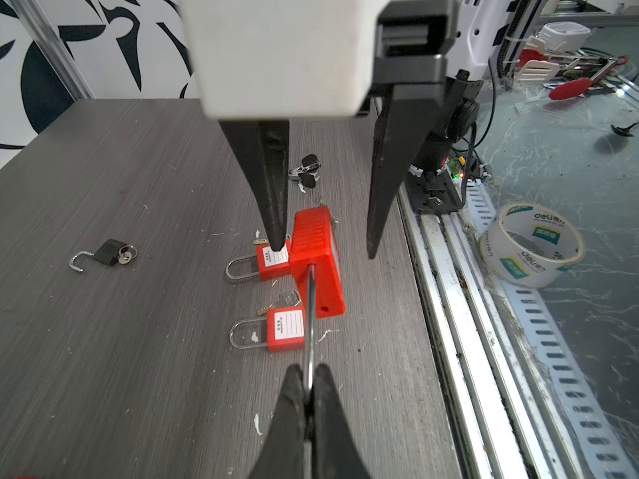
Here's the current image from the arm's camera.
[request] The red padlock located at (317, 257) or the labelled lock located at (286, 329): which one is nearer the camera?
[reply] the red padlock
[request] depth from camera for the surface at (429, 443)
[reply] 0.25 meters
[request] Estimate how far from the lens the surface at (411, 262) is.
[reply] 0.36 meters
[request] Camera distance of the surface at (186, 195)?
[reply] 0.42 meters
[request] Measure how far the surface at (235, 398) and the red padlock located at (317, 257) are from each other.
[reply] 0.22 meters
